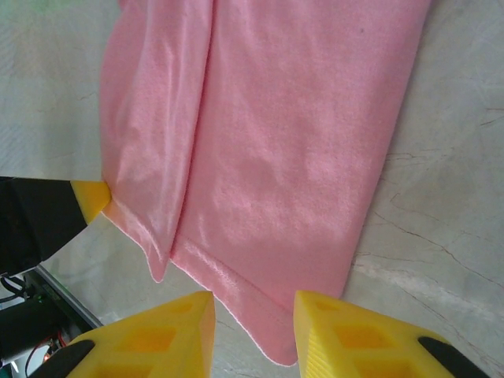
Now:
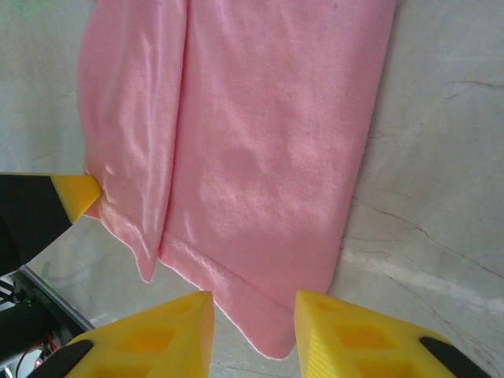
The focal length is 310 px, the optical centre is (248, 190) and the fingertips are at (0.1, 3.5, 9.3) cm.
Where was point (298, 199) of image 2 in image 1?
[313, 213]
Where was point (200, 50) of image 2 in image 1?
[223, 62]
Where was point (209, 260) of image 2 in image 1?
[221, 265]
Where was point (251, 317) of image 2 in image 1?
[262, 324]
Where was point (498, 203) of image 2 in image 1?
out of view
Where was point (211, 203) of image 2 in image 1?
[226, 210]
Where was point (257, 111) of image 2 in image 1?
[277, 125]
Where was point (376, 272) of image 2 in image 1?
[399, 291]
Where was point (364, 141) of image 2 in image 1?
[382, 163]
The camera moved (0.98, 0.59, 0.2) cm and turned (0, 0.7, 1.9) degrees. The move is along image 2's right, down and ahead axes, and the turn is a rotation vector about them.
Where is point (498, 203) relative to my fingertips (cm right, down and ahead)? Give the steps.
In image 1: out of view, so can't triangulate
Depth ~ 9.7 cm
Right of the camera = (x - centre x) * depth / focal length = (498 - 248) * 9.7 / 310 = 7.8 cm
Down from the camera = (y - centre y) * depth / focal length = (203 - 190) * 9.7 / 310 = 0.4 cm
From the fingertips = (right, down, depth) - fingertips = (7.8, 0.4, 9.7) - (0.1, 3.5, 9.3) = (7.7, -3.1, 0.4) cm
Would the fingertips close on that exact spot? no
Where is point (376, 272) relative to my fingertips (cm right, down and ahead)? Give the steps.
In image 1: (399, 291)
Lens distortion: small
Without the rotation = (399, 291) rotated by (0, -0.7, -1.9) degrees = (398, 285)
Disparity in x = 398 - 376 = 22 px
Pixels from centre = 398 - 248 = 150 px
Depth = (focal length * move right - pixels from centre * move ahead) / disparity = (310 * 0.98 - 150 * 0.2) / 22 = (303.8 - 30) / 22 = 273.8 / 22 = 12.4 cm
Right of the camera = (x - centre x) * depth / focal length = (376 - 248) * 12.4 / 310 = 5.1 cm
Down from the camera = (y - centre y) * depth / focal length = (272 - 190) * 12.4 / 310 = 3.3 cm
From the fingertips = (right, down, depth) - fingertips = (5.1, 3.3, 12.4) - (0.1, 3.5, 9.3) = (5.0, -0.2, 3.1) cm
Would the fingertips close on that exact spot? no
